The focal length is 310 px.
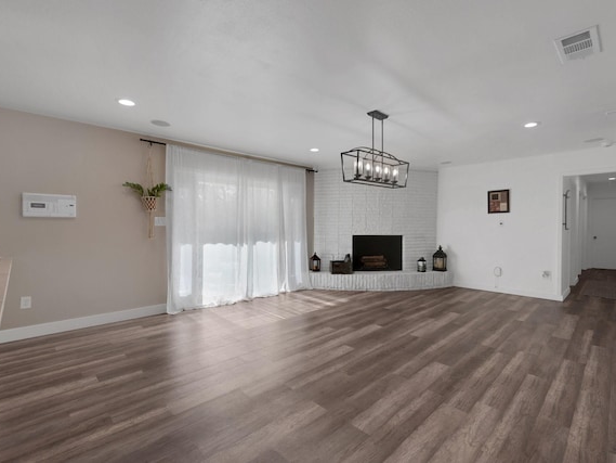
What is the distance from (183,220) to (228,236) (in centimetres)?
77

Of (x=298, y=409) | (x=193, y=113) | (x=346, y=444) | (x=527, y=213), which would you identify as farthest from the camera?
(x=527, y=213)

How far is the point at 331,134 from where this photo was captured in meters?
4.20

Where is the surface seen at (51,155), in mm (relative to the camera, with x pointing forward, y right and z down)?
(3654, -2982, -882)

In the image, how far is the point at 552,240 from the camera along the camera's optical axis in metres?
5.20

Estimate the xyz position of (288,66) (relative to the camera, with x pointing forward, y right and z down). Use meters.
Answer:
(2.45, -0.15, -1.30)

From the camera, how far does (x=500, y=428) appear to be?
1.95 metres

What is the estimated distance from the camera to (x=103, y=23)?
1.99m

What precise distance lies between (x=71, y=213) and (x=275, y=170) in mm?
3101

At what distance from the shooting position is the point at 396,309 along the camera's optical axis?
15.5 ft

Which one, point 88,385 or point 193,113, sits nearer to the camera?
point 88,385

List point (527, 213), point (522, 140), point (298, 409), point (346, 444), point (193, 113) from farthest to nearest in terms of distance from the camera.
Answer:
point (527, 213) → point (522, 140) → point (193, 113) → point (298, 409) → point (346, 444)

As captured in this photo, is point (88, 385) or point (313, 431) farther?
point (88, 385)

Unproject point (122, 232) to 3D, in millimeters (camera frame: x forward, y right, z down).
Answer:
(4157, -2457, 14)

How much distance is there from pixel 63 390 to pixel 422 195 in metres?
6.34

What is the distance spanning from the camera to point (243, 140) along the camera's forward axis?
4539 millimetres

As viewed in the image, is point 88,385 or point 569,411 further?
point 88,385

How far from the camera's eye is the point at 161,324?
3.99 m

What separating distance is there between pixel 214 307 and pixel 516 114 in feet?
15.5

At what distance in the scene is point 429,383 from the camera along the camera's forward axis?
98.7 inches

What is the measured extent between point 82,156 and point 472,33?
4268 mm

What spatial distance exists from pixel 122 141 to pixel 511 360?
16.9 ft

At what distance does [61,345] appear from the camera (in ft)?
10.9
